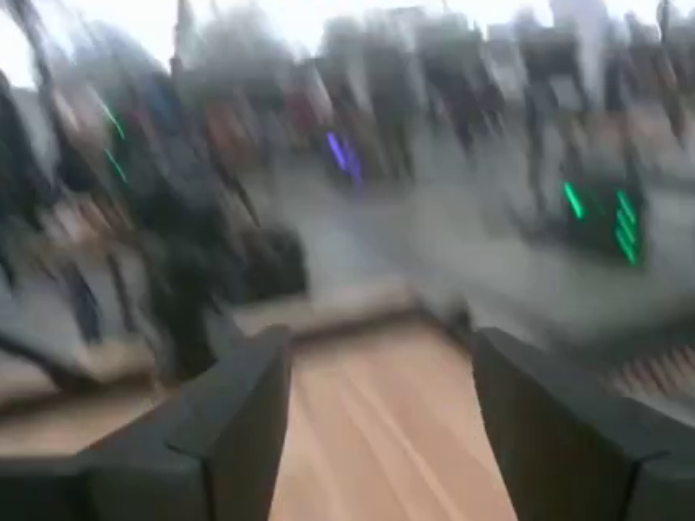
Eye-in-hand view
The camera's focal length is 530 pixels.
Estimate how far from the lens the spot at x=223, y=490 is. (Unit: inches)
About 2.6 inches

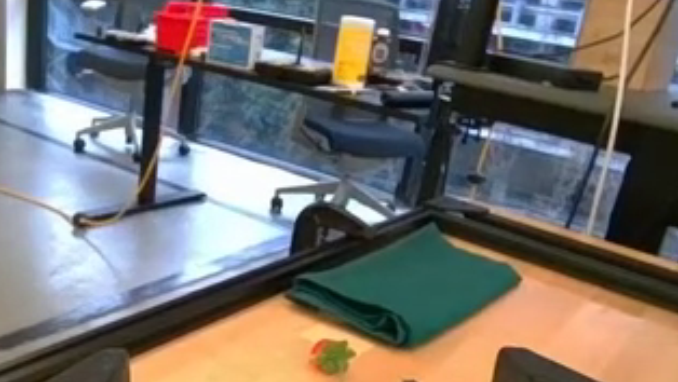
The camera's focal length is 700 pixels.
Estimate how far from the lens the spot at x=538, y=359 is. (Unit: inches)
About 4.0 inches

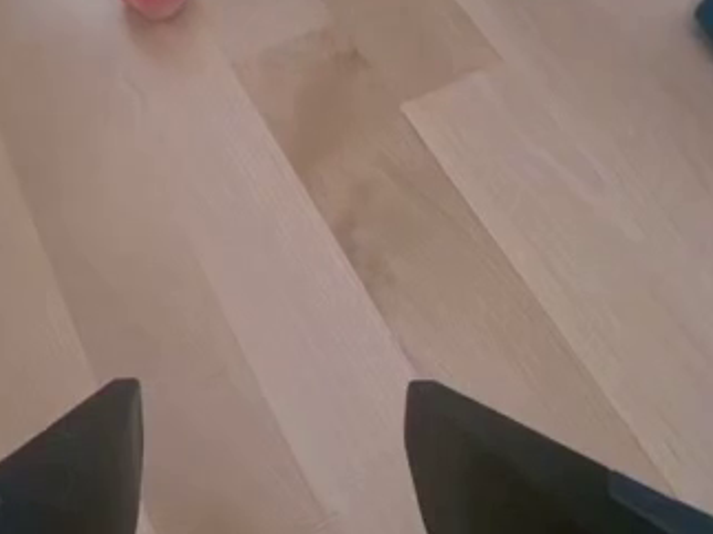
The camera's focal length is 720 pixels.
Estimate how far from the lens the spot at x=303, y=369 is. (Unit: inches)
About 8.9 inches

